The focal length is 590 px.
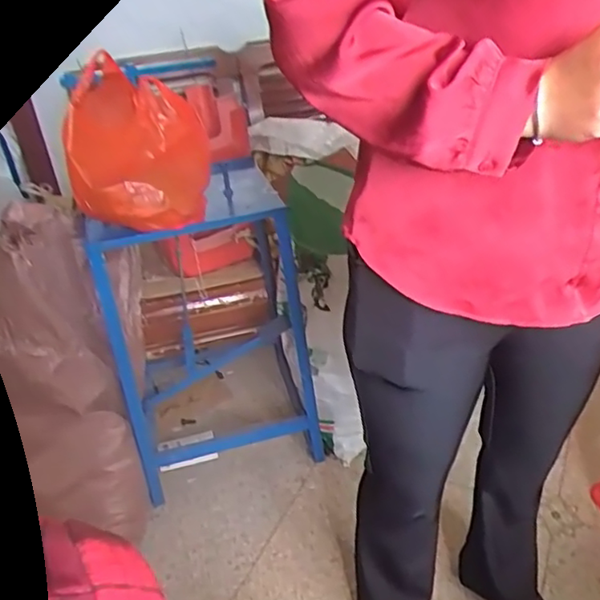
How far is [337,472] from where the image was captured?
1602 mm

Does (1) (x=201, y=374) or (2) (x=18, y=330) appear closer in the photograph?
(2) (x=18, y=330)

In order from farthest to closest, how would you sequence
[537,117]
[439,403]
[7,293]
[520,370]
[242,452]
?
[242,452] → [7,293] → [520,370] → [439,403] → [537,117]

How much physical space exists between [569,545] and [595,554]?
5.3 cm

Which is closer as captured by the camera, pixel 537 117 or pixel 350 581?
pixel 537 117

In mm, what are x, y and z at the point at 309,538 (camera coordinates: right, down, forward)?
(22, 576, 1424)

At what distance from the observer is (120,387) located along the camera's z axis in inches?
57.43

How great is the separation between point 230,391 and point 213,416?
0.14m

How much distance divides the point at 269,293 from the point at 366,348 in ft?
4.11

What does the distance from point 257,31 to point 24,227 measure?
1424mm

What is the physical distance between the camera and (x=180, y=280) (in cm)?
198.6

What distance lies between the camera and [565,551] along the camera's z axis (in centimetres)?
133.2

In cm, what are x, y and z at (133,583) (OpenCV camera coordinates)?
(-5.3, 9.0, 18.7)

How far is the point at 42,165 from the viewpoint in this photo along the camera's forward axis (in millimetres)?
2108

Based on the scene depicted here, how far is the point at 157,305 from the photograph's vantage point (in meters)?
1.93

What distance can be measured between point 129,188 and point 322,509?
35.89 inches

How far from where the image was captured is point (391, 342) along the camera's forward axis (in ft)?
2.25

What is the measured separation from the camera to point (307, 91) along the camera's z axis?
21.17 inches

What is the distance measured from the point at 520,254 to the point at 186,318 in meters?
1.49

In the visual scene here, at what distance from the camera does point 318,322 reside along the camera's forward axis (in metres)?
1.56

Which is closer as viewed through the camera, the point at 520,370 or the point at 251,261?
the point at 520,370

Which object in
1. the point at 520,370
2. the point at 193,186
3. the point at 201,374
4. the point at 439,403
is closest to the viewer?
the point at 439,403

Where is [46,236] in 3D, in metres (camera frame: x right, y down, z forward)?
(-0.549, -0.138, 1.276)
